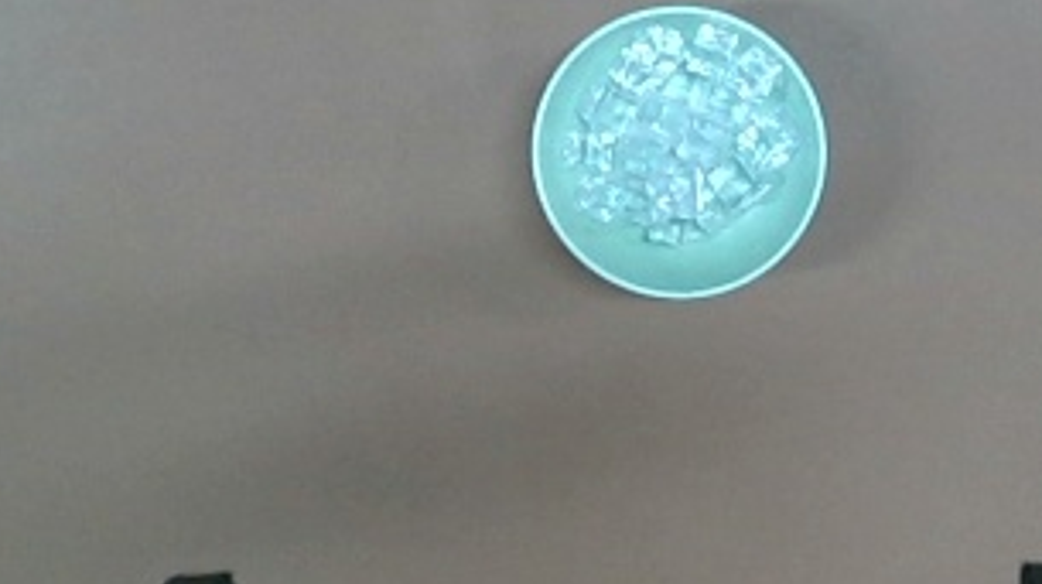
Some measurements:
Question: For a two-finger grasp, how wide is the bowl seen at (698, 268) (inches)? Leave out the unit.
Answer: 5.4

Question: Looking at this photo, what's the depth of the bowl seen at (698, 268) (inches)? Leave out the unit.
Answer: 24.5

